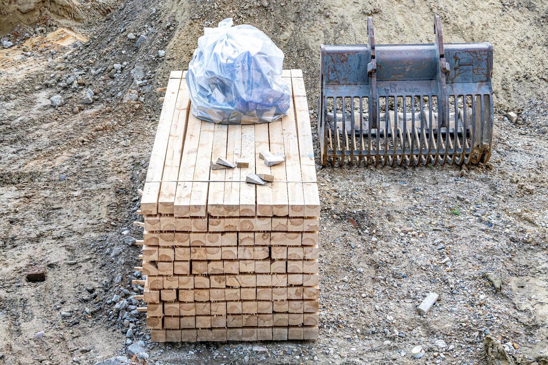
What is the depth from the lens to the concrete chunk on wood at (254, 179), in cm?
450.8
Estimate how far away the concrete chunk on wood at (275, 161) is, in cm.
478.5
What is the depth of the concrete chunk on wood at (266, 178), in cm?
453.1
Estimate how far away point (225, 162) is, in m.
4.754
